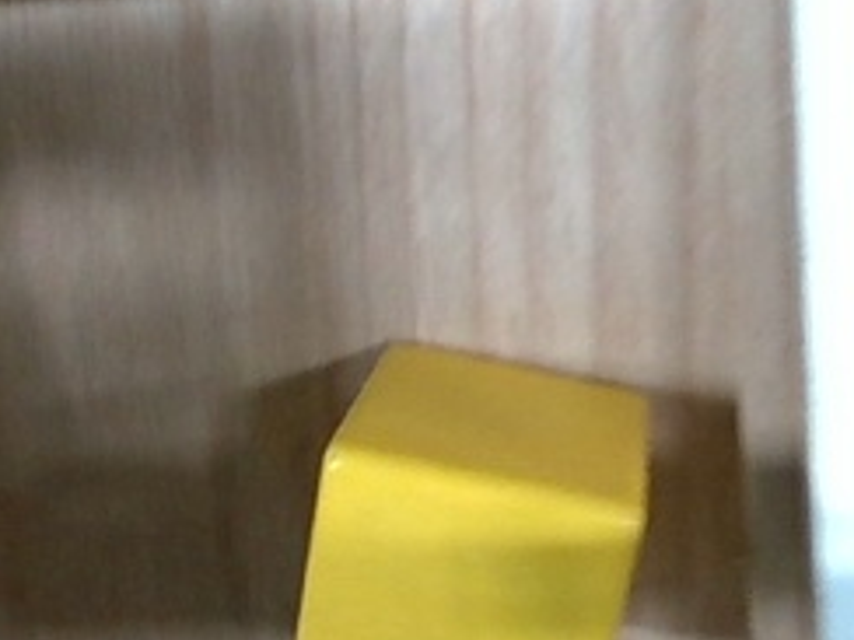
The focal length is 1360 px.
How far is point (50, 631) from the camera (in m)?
0.26
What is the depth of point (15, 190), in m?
0.24
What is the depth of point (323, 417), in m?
0.25
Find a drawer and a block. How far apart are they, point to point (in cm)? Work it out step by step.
Drawer: at (488, 180), depth ≈ 23.3 cm
Block: at (474, 554), depth ≈ 20.1 cm
Gap across the image ≈ 5.7 cm
Depth gap = 23.3 − 20.1 = 3.2 cm
Distance = √(gap across the image² + depth gap²) = √(5.7² + 3.2²) = 6.5 cm
